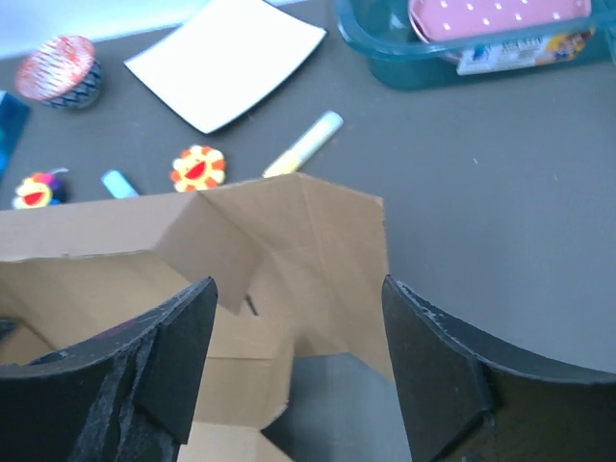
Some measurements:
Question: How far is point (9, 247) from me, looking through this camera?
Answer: 22.3 cm

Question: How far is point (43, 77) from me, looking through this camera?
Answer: 54.6 cm

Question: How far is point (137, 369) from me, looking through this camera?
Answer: 7.9 cm

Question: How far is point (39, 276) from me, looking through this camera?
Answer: 30.9 cm

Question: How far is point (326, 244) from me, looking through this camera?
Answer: 24.3 cm

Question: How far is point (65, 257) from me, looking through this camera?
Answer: 20.4 cm

